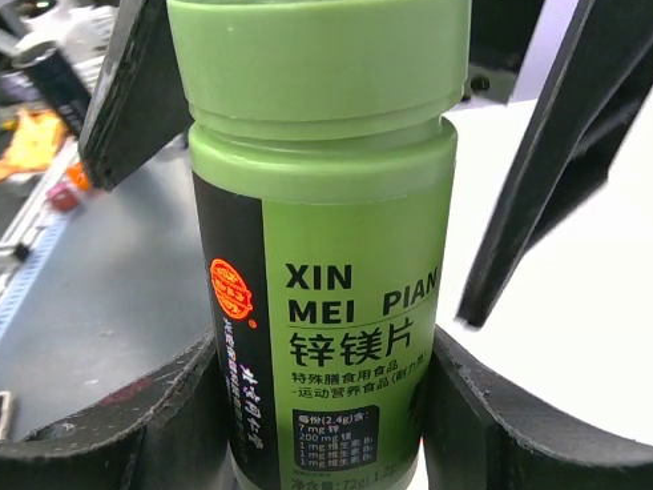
Find the real distance, not the image one, between the spot at (4, 345) and the spot at (17, 332). Answer: 2.3 cm.
Compute the depth of the spot at (230, 297) in camera coordinates. Answer: 9.7 cm.
Roughly how far is the spot at (8, 180) from the spot at (464, 300) in the actual scene? Answer: 268.5 cm.
